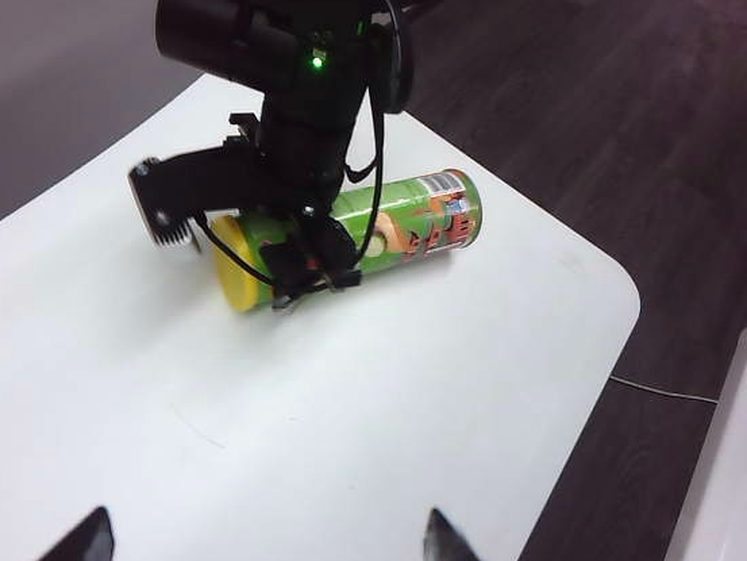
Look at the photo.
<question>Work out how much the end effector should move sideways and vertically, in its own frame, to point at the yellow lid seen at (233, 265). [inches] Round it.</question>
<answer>Move 2 in left and 4 in down.</answer>
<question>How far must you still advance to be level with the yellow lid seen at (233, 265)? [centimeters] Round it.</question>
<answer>Still 31 cm.</answer>
